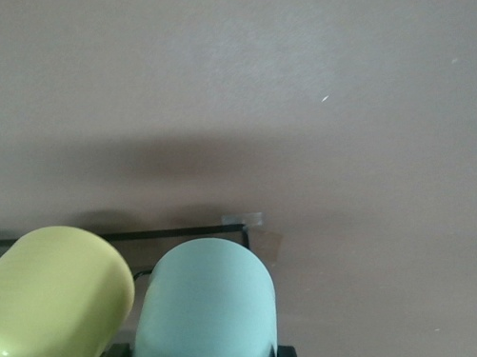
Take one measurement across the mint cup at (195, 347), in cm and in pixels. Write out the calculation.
Physical size: about 5.5 cm
Endpoints: (134, 347), (277, 347)
Size in the image = 277 - 134 = 143 px
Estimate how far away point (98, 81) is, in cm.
24.9
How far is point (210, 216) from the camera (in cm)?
27.9
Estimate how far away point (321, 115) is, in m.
0.256
